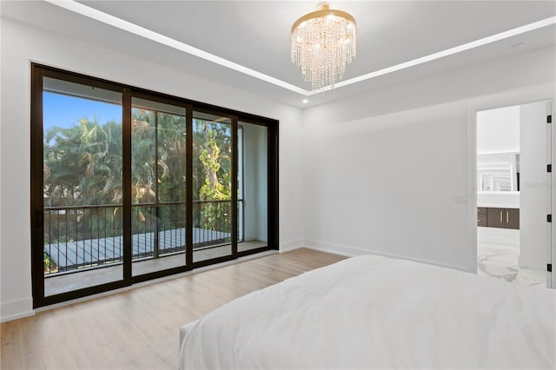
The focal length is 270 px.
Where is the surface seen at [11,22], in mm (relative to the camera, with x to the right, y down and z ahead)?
(-2576, -1576, 2625)

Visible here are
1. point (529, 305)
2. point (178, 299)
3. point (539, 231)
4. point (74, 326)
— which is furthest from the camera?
point (539, 231)

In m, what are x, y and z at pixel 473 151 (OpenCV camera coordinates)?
(2.60, -0.45, 3.62)

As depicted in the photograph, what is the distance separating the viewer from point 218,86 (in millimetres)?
4273

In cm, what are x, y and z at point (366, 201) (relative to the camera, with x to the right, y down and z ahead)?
(154, 28, 473)

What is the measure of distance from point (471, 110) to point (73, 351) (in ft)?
16.5

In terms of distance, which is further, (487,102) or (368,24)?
(487,102)

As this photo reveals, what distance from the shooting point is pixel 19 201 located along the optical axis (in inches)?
105

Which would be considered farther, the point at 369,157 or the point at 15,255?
the point at 369,157

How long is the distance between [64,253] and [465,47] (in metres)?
5.30

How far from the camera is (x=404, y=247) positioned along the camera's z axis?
427 cm

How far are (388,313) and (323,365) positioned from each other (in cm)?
50

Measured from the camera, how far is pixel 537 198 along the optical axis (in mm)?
3852

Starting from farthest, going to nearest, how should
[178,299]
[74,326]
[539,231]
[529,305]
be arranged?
[539,231] → [178,299] → [74,326] → [529,305]

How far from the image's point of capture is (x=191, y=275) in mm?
3854

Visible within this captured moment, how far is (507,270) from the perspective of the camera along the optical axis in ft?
13.0

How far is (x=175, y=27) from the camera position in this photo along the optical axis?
2.82 meters

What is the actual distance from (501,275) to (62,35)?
243 inches

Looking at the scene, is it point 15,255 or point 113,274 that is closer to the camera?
point 15,255

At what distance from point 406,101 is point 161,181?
3.87 meters

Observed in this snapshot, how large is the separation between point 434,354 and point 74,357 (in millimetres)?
2434

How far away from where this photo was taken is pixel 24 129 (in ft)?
8.82

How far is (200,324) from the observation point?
136 centimetres
